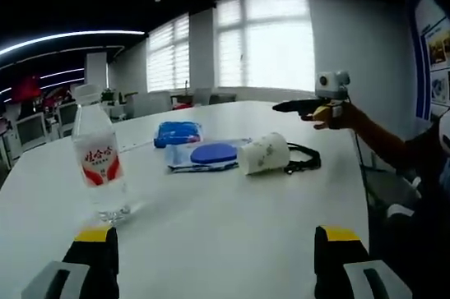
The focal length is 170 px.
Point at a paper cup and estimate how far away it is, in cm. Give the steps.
Location: (266, 153)
Endpoints: (259, 138), (266, 169)
Size in the image = sqrt((266 - 259)^2 + (169 - 138)^2) = 32 px
Real size: about 5.7 cm
Distance from the camera = focal length * real size / size in the image = 170 * 5.7 / 32 = 30.3 cm
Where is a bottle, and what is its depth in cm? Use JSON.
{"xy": [95, 141], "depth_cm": 14.9}
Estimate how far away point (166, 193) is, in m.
0.265
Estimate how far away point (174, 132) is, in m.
0.483
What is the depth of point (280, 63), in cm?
215.9
